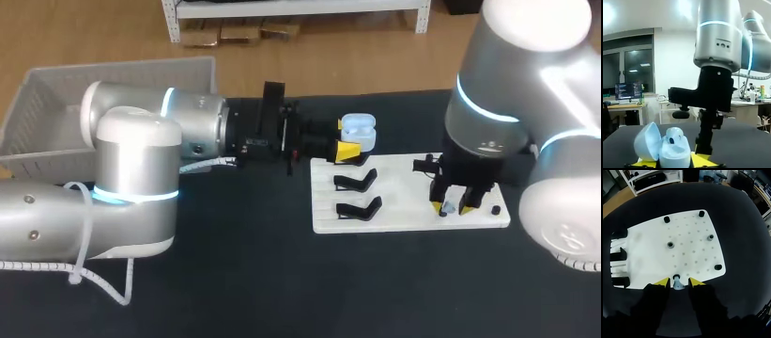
**Question:** What is the distance between the camera and the lid at (647, 140)?
**Answer:** 83 millimeters

**Question:** I'd like to know the distance between pixel (687, 149) and the light blue earbud case at (674, 161).
**Answer:** 14 millimeters

**Question:** Camera distance of the light blue earbud case at (674, 161)?
**Answer:** 77 millimeters

